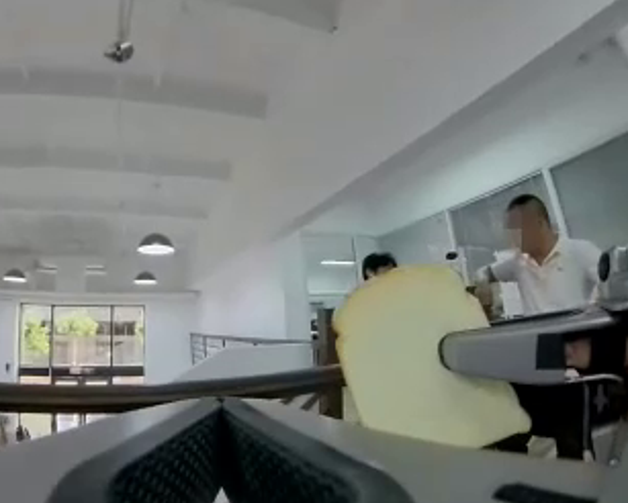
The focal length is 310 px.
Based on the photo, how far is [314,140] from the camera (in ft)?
9.329

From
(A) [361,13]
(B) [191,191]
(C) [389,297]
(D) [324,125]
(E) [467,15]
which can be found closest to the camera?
(C) [389,297]

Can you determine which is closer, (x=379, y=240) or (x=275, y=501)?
(x=275, y=501)

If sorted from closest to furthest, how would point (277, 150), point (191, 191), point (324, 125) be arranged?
point (324, 125) < point (277, 150) < point (191, 191)

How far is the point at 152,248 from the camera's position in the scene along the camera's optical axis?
12.490 feet

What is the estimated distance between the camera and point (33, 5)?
1.435 meters

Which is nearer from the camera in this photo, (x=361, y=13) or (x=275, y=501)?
(x=275, y=501)

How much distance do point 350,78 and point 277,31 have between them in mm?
942

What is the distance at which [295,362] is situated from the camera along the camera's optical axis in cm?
265.5

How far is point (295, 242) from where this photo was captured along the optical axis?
12.942 feet

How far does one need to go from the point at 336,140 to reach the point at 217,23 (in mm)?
1510

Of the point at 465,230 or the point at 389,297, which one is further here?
the point at 465,230

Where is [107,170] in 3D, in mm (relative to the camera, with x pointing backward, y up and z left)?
(-3687, 1216, 2913)

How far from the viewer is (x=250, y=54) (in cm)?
278.4

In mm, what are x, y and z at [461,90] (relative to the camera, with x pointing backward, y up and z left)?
(-1609, 855, -842)

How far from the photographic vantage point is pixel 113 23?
1973 millimetres

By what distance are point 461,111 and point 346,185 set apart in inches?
40.59

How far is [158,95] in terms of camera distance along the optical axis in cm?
290.4

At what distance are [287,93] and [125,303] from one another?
210.71 inches

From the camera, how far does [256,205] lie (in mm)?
3970

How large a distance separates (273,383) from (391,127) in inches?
71.02

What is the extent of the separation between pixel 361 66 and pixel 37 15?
2.791 metres

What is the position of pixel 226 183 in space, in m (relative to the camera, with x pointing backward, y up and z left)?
(-4.749, 1.119, 1.376)
